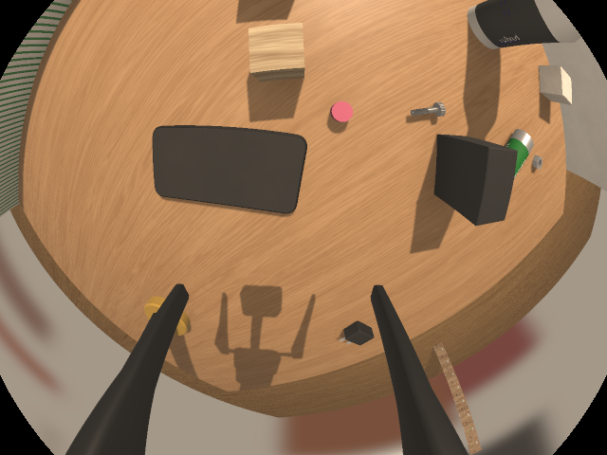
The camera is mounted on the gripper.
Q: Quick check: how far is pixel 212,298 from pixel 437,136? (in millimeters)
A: Approximately 348mm.
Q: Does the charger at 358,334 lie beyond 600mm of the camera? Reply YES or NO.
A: NO.
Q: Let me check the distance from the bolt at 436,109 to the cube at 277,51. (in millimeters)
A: Approximately 150mm.
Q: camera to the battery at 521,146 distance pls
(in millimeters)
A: Approximately 138mm.
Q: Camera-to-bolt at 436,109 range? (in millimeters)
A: Approximately 149mm.
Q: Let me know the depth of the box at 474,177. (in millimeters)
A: Approximately 128mm.
